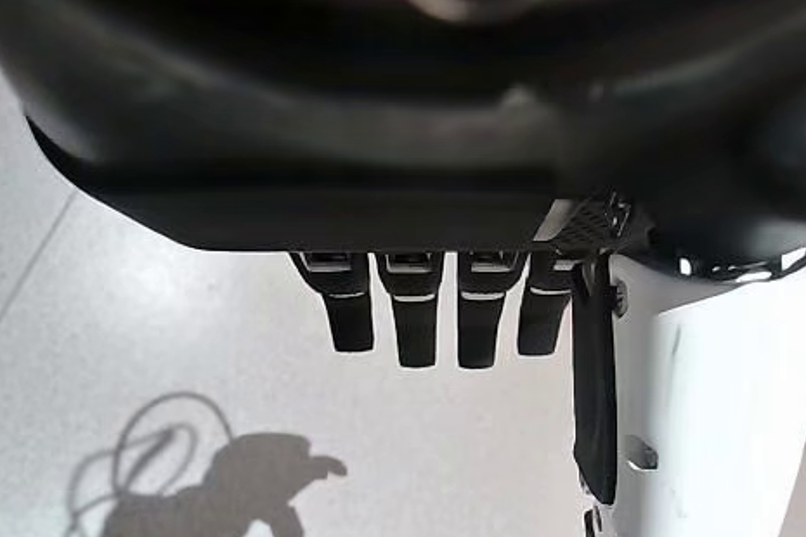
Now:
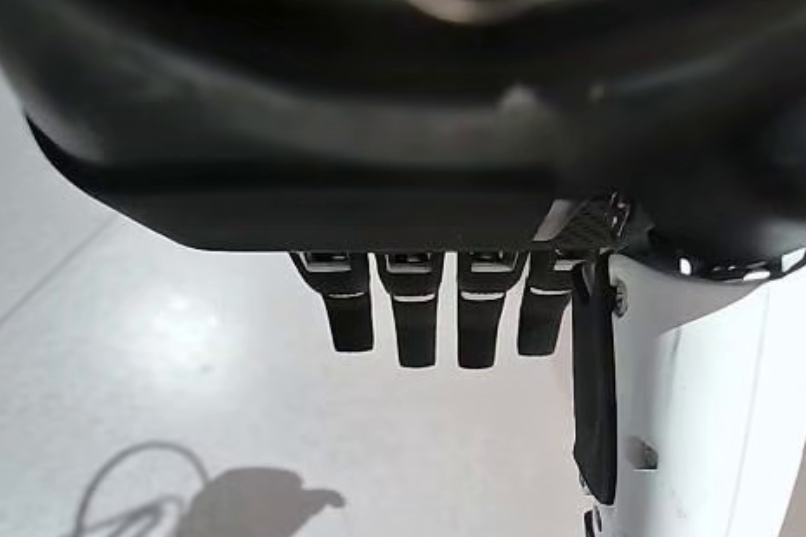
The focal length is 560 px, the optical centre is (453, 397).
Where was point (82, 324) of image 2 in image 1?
[98, 259]
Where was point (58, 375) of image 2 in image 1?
[90, 306]
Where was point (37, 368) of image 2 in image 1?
[72, 302]
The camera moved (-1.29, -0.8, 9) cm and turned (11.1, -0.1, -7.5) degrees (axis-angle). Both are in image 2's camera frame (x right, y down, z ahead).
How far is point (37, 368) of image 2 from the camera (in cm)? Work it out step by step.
Same point in image 1: (72, 302)
Lens distortion: small
Without the rotation = (72, 302) rotated by (-11.1, 0.1, 7.5) degrees = (90, 364)
Shift in x = 90 - 37 = 53 px
Pixels from centre = 90 - 453 = -363 px
Depth = (focal length * move right - pixels from centre * move ahead) / shift = (560 * (-1.29) - (-363) * 9) / 53 = (-722.4 - (-3267)) / 53 = 2544.6 / 53 = 48.0 cm
